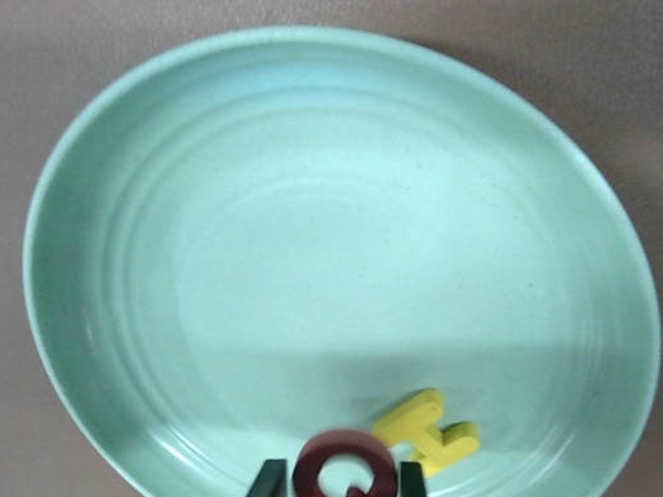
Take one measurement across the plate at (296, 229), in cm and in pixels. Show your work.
True size ≈ 18.4 cm
Opposite edges: (23, 256), (655, 304)
Size in pixels = √((655 − 23)² + (304 − 256)²) = 634 px
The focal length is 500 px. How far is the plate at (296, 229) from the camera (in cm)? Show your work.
Depth = focal length × true size ÷ size in pixels = 500 × 18.4 ÷ 634 = 14.5 cm
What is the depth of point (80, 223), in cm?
15.8
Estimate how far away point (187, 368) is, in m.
0.188
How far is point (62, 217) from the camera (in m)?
0.154
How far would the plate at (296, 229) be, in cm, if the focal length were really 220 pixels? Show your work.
Depth = focal length × true size ÷ size in pixels = 220 × 18.4 ÷ 634 = 6.4 cm
